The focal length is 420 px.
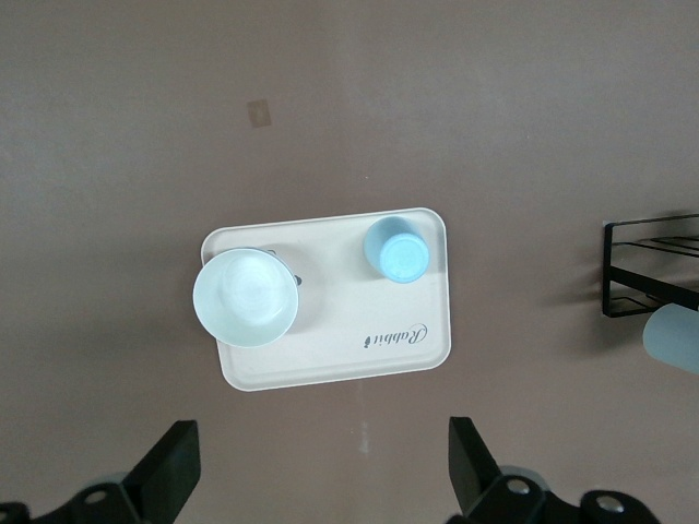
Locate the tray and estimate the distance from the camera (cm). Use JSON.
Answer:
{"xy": [336, 355], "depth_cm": 56.8}

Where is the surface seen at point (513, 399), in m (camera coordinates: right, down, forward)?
(0.231, 0.190, 0.606)

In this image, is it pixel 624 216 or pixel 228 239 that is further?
pixel 624 216

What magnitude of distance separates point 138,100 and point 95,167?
9.4cm

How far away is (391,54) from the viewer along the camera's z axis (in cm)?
49.4

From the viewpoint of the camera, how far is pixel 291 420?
58.5cm

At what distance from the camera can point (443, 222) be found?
0.543 metres

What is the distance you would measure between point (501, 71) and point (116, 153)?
0.469 m

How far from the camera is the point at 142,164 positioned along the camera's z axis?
49.8 cm

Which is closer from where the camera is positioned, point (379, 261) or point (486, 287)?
point (379, 261)

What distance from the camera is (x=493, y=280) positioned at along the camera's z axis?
565 mm

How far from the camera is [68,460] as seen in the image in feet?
1.871

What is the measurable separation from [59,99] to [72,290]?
0.225m

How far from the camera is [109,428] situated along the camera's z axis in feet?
1.856

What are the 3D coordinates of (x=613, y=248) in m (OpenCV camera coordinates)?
(0.351, -0.025, 0.567)

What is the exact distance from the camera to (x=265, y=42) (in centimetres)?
48.0

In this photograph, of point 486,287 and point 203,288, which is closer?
point 203,288

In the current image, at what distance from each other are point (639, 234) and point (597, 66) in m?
0.226
